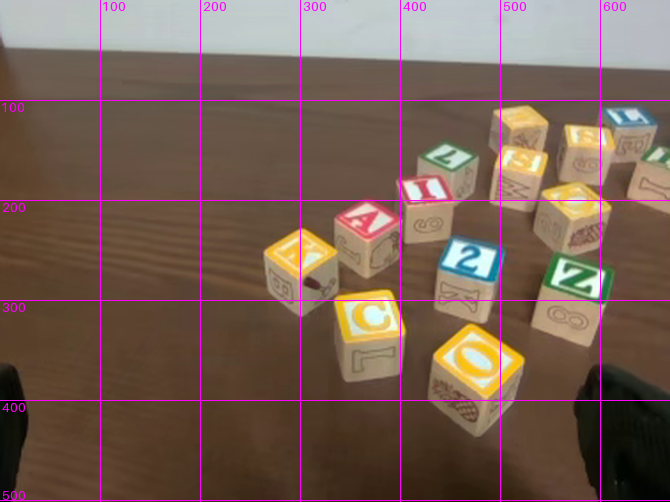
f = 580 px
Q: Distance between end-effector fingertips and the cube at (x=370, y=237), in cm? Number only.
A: 23.1
